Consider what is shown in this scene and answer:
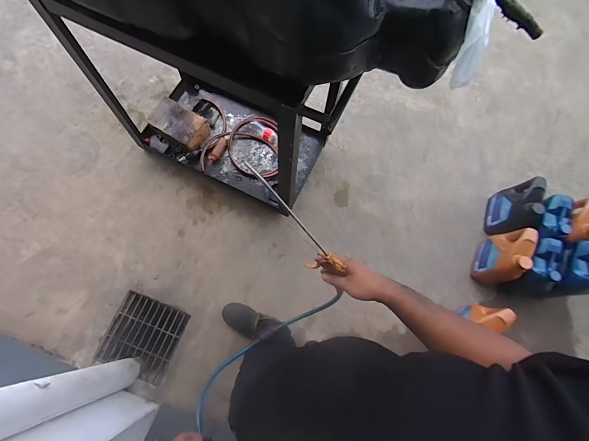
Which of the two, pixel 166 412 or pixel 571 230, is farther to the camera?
pixel 571 230

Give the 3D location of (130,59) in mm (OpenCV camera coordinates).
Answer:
(-869, -850, 1738)

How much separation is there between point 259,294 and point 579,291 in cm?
139.7

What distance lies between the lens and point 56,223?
159.1cm

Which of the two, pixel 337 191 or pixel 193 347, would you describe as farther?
pixel 337 191

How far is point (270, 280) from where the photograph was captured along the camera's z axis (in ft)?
5.150

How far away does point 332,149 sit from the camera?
1.751 m

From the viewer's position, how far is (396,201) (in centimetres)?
177.1

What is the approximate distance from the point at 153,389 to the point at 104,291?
0.501 meters

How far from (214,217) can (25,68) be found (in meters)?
1.404

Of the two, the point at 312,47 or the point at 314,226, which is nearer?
the point at 312,47

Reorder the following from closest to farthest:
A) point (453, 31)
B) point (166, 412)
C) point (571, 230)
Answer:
point (453, 31)
point (166, 412)
point (571, 230)

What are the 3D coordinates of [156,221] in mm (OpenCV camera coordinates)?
(-677, 4, 1610)

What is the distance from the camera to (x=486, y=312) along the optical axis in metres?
1.439

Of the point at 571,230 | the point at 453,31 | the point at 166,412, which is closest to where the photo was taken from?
the point at 453,31

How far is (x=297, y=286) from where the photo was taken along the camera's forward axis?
61.04 inches

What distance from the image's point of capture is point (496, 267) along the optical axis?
1457mm

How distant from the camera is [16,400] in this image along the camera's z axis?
752 mm

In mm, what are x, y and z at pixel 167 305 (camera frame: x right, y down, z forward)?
(-571, 382, 1473)

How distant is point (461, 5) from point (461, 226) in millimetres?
1362

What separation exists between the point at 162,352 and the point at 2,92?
1.667 m

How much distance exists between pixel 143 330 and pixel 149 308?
3.72 inches

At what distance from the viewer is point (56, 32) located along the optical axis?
0.986m
